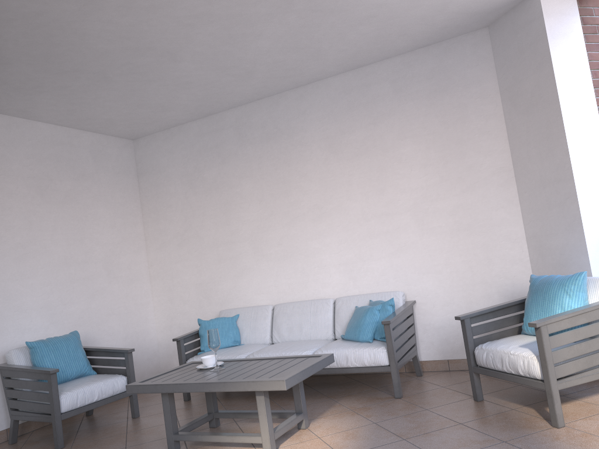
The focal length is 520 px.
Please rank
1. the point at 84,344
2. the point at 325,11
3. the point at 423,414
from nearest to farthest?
the point at 423,414
the point at 325,11
the point at 84,344

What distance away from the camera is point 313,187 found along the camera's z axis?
5.19m

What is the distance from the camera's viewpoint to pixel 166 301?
605cm

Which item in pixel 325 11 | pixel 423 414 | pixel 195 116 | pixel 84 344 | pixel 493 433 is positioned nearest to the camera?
pixel 493 433

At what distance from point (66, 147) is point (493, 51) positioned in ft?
14.0

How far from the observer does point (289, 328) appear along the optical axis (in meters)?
4.98

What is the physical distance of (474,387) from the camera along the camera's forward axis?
11.9 ft

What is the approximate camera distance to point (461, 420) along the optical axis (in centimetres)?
328

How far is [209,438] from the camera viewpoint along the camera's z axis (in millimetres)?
3350

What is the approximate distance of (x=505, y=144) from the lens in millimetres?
4380

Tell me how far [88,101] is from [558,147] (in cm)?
406

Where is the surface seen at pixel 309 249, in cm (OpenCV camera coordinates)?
(10, 26, 521)

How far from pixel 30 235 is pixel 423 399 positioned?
381 centimetres

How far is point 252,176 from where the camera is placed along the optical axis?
5.52 m

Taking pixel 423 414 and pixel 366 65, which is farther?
pixel 366 65

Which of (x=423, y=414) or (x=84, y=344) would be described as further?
(x=84, y=344)

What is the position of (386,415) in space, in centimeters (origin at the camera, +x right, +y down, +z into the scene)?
(61, 132, 360)

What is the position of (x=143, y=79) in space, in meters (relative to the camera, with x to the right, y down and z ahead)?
(-1.35, -1.26, 4.50)

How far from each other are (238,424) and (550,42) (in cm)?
368

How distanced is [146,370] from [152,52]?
358 cm

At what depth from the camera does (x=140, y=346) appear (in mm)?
5865

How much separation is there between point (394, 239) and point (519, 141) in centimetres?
136
